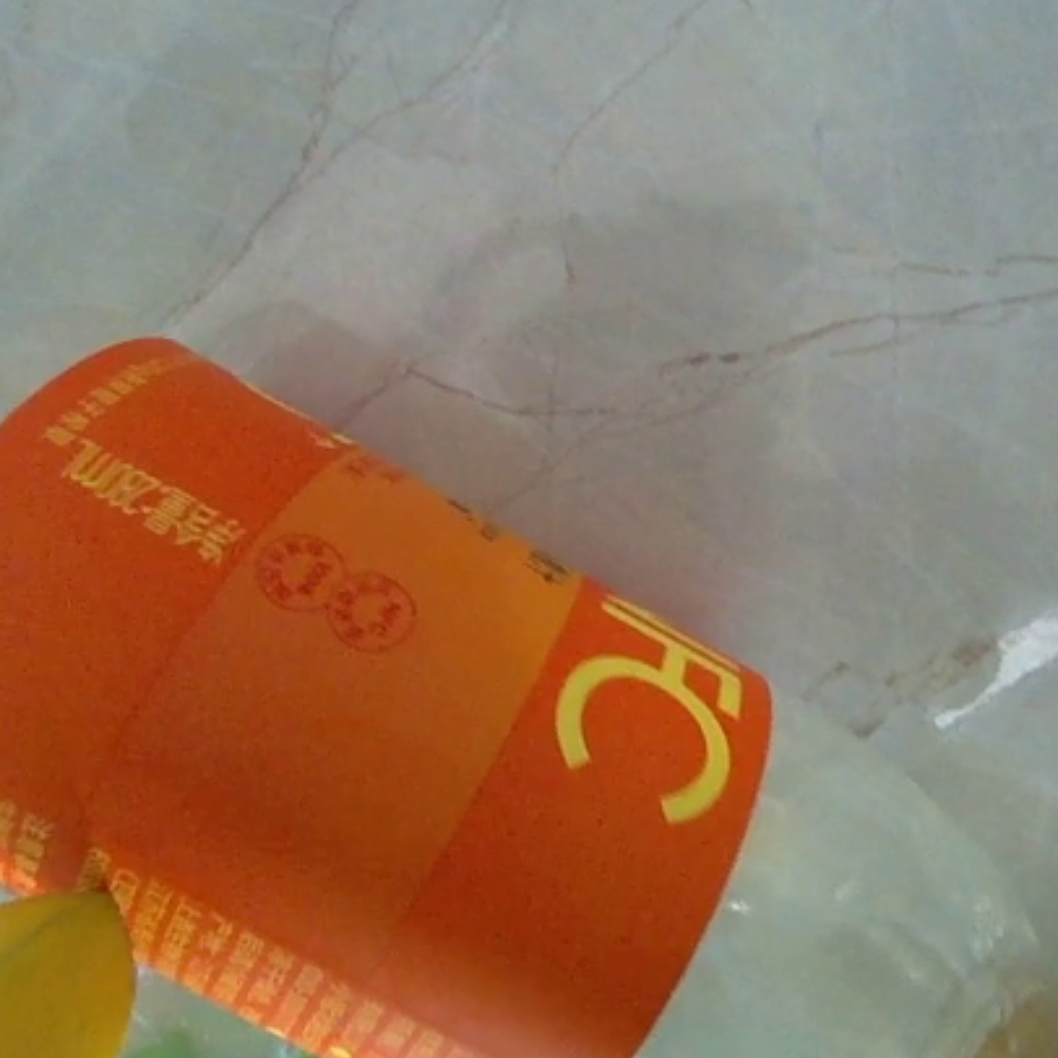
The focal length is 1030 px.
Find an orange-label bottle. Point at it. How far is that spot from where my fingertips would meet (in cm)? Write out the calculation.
Where the fingertips would meet: at (611, 936), depth: about 9.3 cm
Orange-label bottle: at (402, 788), depth: about 8.8 cm
Forward = object depth - fingertip depth = 8.8 - 9.3 = -0.5 cm
Right of the fingertips: about -1.8 cm
Down from the fingertips: about -1.5 cm
Total distance = sqrt(forward^2 + right^2 + down^2) = sqrt((-0.5)^2 + (-1.8)^2 + (-1.5)^2) = 2.4 cm
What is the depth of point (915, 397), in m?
0.13
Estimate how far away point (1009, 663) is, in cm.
13.6
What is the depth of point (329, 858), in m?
0.09
